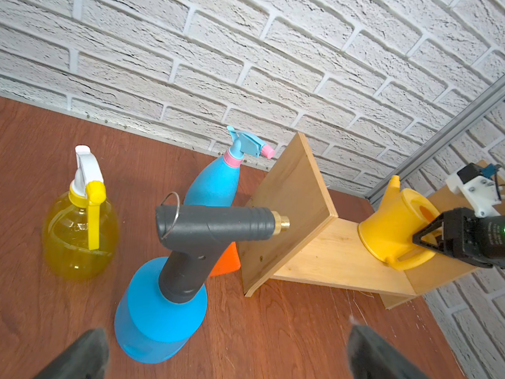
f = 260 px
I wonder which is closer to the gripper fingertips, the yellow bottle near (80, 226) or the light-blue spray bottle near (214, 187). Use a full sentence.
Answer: Comparing the yellow bottle near (80, 226) with the light-blue spray bottle near (214, 187), the fingertips are nearer to the yellow bottle.
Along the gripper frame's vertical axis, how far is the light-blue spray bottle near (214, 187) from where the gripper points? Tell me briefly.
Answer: It's 4.1 inches down.
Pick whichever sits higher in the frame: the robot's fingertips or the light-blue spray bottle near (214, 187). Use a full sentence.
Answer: The light-blue spray bottle near (214, 187) is higher in the frame.
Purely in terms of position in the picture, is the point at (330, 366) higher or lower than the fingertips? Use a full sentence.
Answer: The point at (330, 366) is lower in the picture.
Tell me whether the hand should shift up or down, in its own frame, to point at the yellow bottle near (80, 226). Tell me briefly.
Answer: Shift down.
